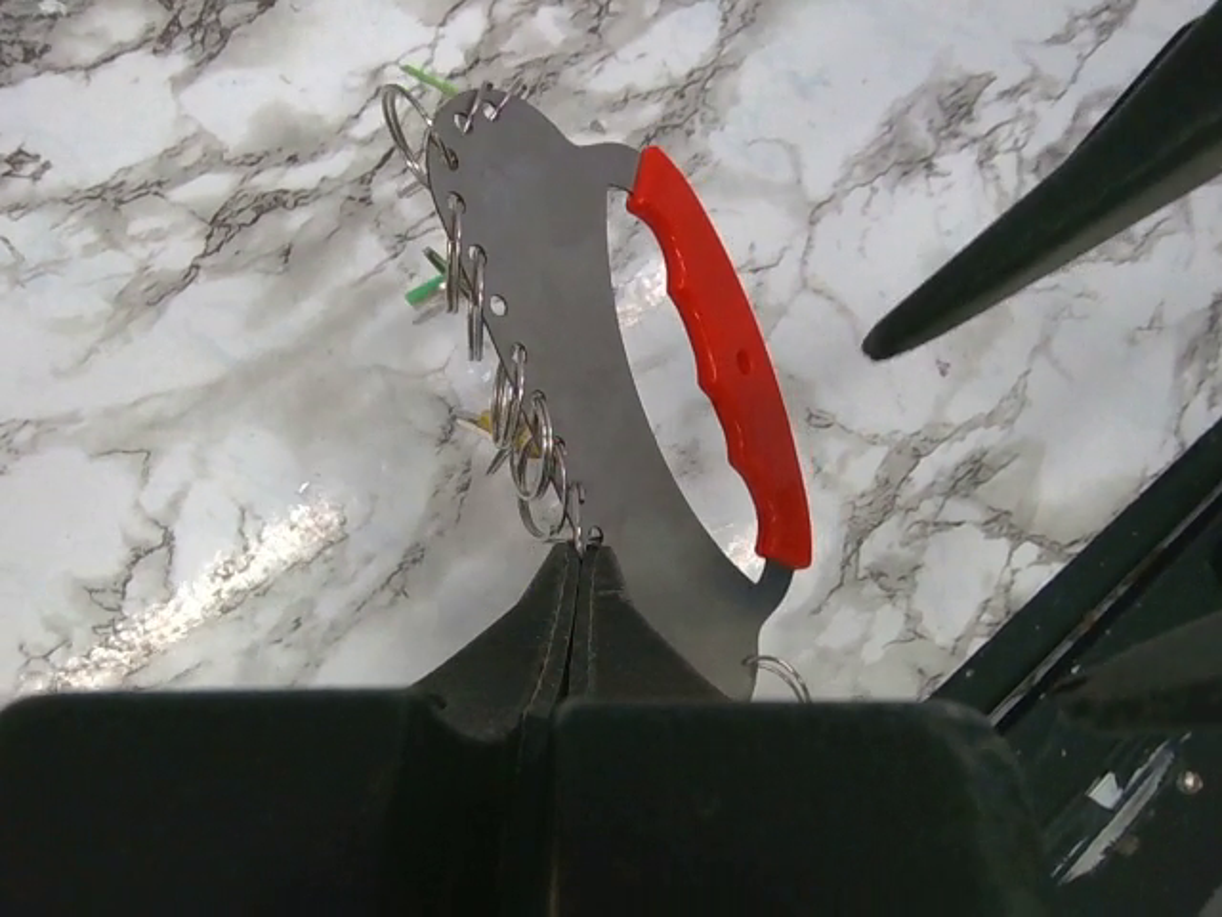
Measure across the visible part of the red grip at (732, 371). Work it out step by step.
Real span ≈ 11.5 cm
Opposite edges: (648, 147), (805, 565)
Span in the image = √((805 − 648)² + (565 − 147)²) = 447 px
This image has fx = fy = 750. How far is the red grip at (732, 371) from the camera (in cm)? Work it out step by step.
Distance = focal length × real span / span in the image = 750 × 11.5 / 447 = 19.3 cm
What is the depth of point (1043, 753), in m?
0.33
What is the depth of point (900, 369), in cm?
32.9
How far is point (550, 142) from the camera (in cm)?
16.0
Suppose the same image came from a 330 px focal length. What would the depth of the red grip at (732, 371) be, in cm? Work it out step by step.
Distance = focal length × real span / span in the image = 330 × 11.5 / 447 = 8.5 cm
